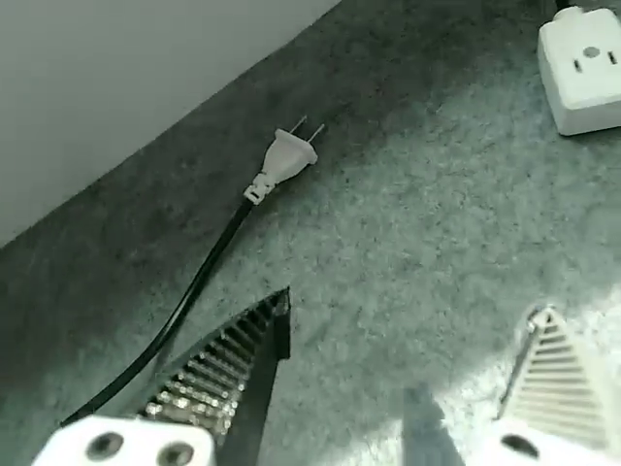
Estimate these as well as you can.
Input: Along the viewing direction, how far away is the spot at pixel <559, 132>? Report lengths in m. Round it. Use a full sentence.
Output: The spot at pixel <559, 132> appears at a camera distance of 0.18 m.
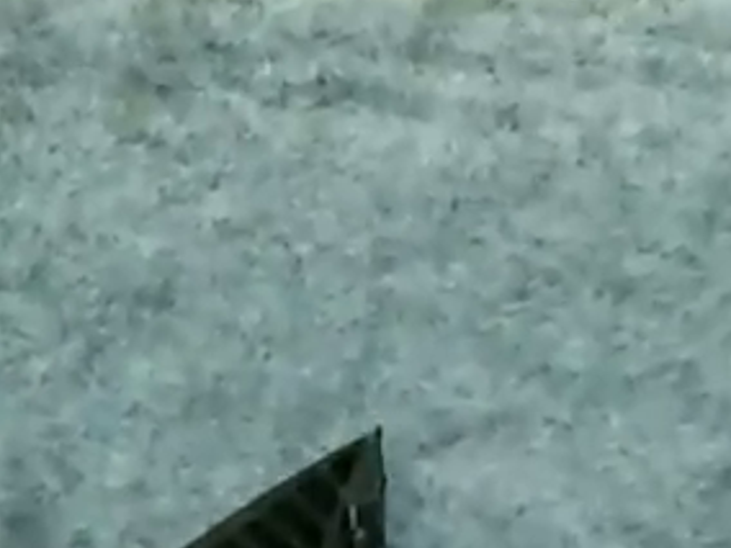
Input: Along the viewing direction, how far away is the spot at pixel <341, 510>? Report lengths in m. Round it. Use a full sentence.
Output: The spot at pixel <341, 510> appears at a camera distance of 0.11 m.
